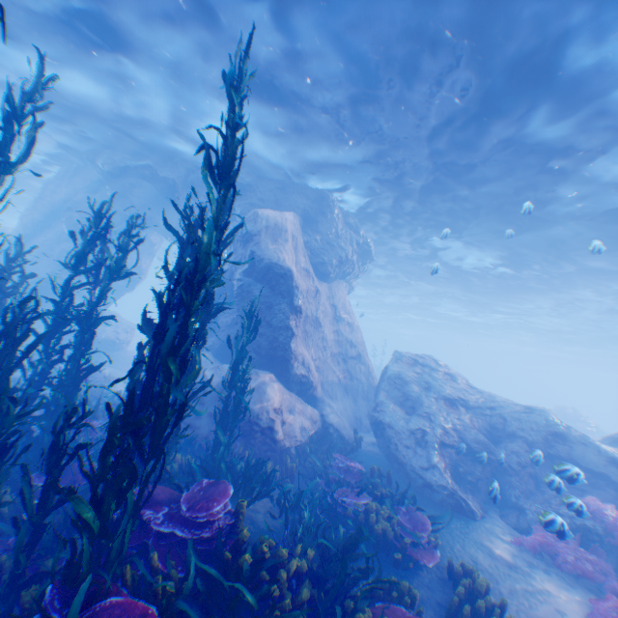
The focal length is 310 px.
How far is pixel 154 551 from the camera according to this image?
13.8ft

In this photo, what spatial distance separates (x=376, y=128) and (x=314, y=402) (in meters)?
10.6

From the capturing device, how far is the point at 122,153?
1736cm

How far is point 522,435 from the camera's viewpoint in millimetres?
11078

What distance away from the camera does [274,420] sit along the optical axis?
9.41 m

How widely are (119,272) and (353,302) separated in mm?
42034

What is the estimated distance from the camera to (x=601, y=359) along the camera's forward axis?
46906 mm

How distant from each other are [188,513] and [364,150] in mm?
12892

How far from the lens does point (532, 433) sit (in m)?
11.1

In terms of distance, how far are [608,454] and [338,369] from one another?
10073 millimetres

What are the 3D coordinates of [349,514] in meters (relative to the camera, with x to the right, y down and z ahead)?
(0.94, 4.80, 7.23)

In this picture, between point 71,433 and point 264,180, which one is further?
point 264,180

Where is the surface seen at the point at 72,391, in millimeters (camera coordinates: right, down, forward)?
(-5172, 1809, 6770)

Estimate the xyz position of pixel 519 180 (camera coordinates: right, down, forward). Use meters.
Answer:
(8.23, -5.03, 12.05)

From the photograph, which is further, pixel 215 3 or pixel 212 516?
pixel 215 3

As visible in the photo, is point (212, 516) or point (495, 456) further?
point (495, 456)

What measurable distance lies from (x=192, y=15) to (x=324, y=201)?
8993 millimetres

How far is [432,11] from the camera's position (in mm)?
7148

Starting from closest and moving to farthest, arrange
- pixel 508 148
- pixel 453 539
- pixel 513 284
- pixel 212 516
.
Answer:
1. pixel 212 516
2. pixel 453 539
3. pixel 508 148
4. pixel 513 284

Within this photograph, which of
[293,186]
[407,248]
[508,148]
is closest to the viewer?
[508,148]

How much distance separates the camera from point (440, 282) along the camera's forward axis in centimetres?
2734

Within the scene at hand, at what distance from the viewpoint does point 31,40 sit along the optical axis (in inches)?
424

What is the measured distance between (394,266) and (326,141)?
49.8 feet
